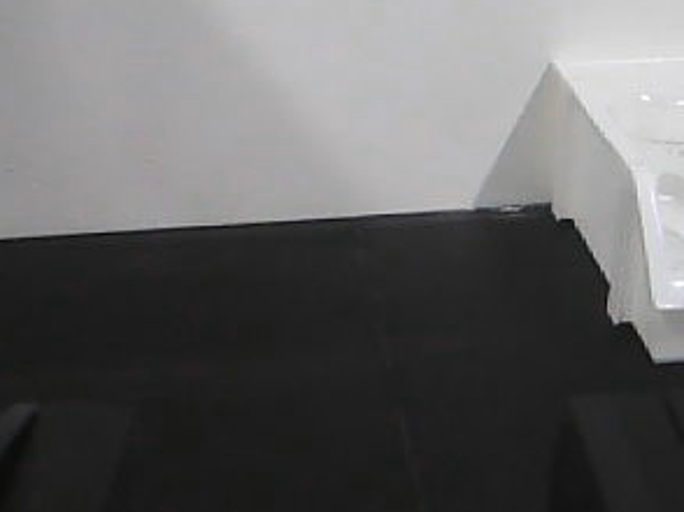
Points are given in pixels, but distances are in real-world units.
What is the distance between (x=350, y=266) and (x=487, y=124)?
0.146 metres

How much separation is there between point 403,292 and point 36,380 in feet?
0.766

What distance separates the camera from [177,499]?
58.4 centimetres

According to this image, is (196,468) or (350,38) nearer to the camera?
(196,468)

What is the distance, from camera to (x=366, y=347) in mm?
693

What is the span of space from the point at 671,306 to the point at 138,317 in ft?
1.062

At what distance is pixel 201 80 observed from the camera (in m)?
0.775

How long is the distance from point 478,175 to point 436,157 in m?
0.036

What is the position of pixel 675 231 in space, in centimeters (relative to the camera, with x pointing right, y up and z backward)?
(22.6, 1.7, -77.5)

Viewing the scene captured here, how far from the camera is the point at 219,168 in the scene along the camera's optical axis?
2.656ft

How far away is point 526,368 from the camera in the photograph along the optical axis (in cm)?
66.8

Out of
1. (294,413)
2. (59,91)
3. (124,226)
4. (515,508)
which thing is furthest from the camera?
(124,226)

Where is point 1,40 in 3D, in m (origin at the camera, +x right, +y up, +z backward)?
(-0.223, 0.141, -0.748)

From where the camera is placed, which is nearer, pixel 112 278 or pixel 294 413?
pixel 294 413

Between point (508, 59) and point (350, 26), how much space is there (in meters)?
0.114

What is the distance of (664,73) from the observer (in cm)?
79.1

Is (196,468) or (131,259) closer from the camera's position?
(196,468)

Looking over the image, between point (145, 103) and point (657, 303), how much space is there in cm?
36.7

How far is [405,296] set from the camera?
741 mm

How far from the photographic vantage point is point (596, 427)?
0.107 meters

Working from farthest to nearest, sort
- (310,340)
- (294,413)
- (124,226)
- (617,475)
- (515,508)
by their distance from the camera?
(124,226) > (310,340) > (294,413) > (515,508) > (617,475)

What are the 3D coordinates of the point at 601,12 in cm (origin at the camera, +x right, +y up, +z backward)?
(17.9, 16.7, -77.8)

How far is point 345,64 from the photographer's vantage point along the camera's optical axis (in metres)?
0.780
